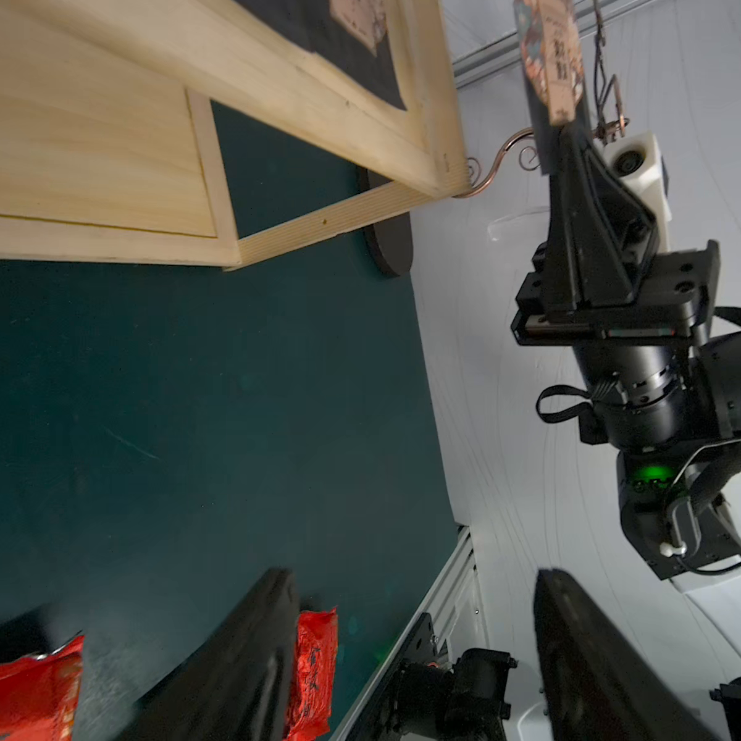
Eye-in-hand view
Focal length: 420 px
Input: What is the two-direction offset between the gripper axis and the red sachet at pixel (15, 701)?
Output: 189mm left, then 135mm down
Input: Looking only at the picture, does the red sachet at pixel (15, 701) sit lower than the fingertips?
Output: yes
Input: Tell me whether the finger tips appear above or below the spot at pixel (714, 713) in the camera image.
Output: above
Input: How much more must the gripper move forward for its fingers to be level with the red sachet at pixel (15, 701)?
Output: approximately 43mm
